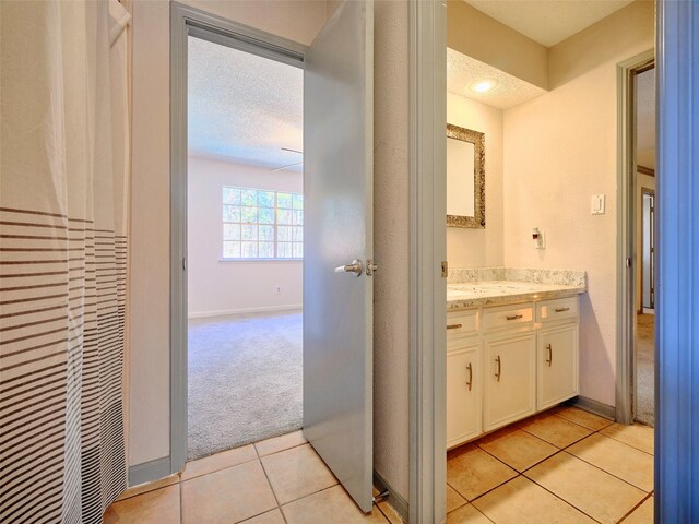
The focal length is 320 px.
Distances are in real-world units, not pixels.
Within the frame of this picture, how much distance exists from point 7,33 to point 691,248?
127 centimetres

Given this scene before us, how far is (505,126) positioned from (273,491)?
285 cm

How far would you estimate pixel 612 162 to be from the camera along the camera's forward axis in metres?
1.95

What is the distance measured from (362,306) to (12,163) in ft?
3.20

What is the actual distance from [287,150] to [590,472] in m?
4.60

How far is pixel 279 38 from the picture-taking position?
1.67 m

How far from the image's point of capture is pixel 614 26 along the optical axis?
195 centimetres

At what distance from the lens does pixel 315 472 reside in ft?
4.89

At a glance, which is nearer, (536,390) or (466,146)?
(536,390)

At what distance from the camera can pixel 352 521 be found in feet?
3.96

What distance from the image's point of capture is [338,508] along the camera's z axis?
127 centimetres

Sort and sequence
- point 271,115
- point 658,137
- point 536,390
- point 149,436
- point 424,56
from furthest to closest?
point 271,115, point 536,390, point 149,436, point 424,56, point 658,137

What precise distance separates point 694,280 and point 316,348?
1396 mm

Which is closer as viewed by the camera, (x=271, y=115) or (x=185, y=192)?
(x=185, y=192)

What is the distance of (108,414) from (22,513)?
589mm

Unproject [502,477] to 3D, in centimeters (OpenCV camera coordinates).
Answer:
(70, 98, 144)

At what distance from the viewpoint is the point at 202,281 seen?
5094mm

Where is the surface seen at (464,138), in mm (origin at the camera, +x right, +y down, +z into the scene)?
(836, -899, 2309)

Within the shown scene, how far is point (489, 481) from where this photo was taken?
1.42 metres

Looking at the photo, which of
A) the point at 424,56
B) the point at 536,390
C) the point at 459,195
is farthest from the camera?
the point at 459,195

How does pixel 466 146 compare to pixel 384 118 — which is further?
pixel 466 146

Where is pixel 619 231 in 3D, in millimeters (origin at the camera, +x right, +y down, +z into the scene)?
(1620, -180, 1908)

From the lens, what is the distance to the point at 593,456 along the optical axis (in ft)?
5.21
